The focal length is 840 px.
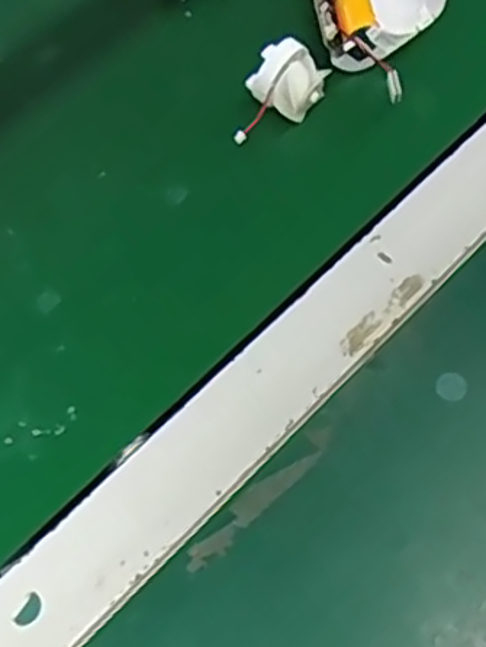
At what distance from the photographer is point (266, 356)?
14.49 inches

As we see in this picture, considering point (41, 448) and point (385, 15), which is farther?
point (385, 15)

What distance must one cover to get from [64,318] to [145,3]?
0.639ft

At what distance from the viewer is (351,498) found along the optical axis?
13.39 inches

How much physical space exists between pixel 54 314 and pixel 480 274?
7.79 inches

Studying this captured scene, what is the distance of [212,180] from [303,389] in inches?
4.72

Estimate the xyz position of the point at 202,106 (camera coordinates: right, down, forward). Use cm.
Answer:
(-2.1, -11.2, 43.4)

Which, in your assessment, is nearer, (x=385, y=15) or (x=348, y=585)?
(x=348, y=585)

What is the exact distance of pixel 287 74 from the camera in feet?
1.340

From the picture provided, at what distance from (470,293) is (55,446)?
0.638 ft

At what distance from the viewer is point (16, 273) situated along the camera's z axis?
40.9 cm

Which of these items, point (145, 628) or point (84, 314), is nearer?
point (145, 628)

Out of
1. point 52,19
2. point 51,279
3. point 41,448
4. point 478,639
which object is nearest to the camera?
point 478,639

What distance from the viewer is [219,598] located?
327mm

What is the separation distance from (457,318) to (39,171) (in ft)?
0.729

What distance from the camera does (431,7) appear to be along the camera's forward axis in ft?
1.323

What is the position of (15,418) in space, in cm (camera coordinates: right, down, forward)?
(-9.9, 4.1, 37.3)

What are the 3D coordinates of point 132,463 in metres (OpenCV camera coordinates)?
(-0.045, 0.058, 0.352)

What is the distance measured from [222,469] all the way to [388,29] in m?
0.234

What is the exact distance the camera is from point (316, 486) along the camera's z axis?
0.343 meters

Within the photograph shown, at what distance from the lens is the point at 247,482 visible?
0.346m

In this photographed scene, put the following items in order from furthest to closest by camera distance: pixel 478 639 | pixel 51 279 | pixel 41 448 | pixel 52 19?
pixel 52 19
pixel 51 279
pixel 41 448
pixel 478 639

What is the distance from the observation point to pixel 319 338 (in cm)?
36.9
